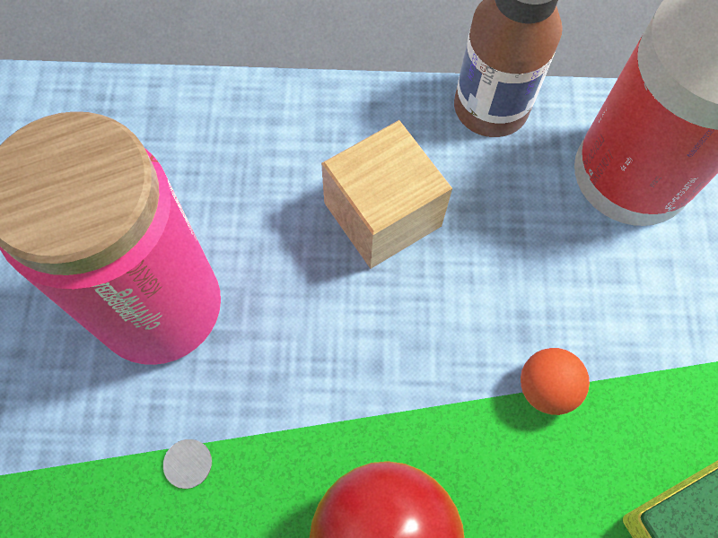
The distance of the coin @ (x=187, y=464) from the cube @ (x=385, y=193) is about 0.165m.
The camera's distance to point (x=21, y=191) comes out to 0.250m.
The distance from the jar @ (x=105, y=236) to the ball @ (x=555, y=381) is 0.211m.
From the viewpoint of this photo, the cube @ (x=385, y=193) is 0.354m away.
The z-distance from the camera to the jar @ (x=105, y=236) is 0.244m.
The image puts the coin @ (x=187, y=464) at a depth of 0.350m.
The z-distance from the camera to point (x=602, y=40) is 0.663m.
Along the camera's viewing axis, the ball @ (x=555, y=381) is 0.336m out.
